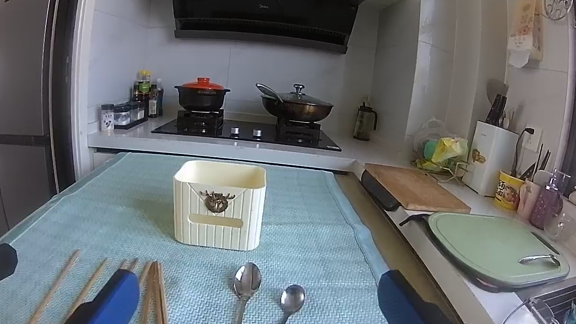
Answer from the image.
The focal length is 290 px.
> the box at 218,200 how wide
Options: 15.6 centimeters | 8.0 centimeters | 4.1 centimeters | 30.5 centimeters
15.6 centimeters
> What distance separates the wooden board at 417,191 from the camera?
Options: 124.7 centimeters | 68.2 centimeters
68.2 centimeters
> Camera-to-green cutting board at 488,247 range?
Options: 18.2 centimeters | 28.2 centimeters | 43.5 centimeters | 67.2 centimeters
43.5 centimeters
